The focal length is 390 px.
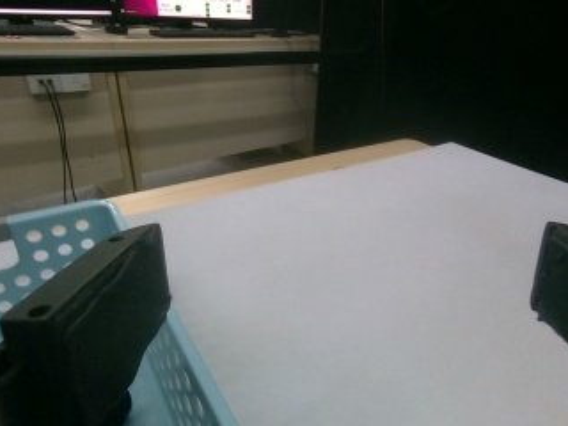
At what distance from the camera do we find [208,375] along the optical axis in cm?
16.4

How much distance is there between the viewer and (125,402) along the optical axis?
0.768ft

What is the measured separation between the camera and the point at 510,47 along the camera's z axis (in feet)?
3.37

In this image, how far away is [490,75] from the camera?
1.09m

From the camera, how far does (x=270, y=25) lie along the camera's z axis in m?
1.87

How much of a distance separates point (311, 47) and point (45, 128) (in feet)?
3.50

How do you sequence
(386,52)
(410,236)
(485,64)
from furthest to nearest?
(386,52)
(485,64)
(410,236)

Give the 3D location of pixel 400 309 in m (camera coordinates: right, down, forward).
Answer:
(0.099, 0.082, 0.321)

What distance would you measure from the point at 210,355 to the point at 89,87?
1.30 metres

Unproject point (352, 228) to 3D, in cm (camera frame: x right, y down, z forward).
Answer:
(7.8, 1.7, 43.5)

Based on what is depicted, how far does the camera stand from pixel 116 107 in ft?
4.57

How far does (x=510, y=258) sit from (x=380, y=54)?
1289 mm

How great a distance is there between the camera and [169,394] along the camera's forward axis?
223 millimetres

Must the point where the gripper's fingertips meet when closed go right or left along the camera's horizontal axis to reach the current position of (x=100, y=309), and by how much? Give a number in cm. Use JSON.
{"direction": "left", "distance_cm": 4.8}

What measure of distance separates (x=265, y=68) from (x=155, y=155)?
59.3 cm

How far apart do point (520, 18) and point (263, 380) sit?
1168 millimetres

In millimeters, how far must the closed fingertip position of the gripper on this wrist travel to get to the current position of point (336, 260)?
273

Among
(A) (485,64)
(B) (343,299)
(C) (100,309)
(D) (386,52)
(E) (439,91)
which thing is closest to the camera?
(C) (100,309)

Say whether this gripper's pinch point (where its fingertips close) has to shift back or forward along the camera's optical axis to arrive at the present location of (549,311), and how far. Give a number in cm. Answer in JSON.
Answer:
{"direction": "back", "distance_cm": 3.1}

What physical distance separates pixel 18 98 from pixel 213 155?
709 mm

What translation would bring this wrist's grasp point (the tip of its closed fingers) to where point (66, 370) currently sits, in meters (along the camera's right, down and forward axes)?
(-0.050, 0.016, -0.053)

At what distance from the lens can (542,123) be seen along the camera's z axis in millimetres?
974

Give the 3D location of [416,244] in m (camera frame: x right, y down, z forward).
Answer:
(0.144, 0.034, 0.410)

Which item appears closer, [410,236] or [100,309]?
[100,309]

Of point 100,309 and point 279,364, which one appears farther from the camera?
point 279,364

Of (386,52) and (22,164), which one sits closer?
(22,164)

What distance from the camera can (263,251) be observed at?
0.39 metres
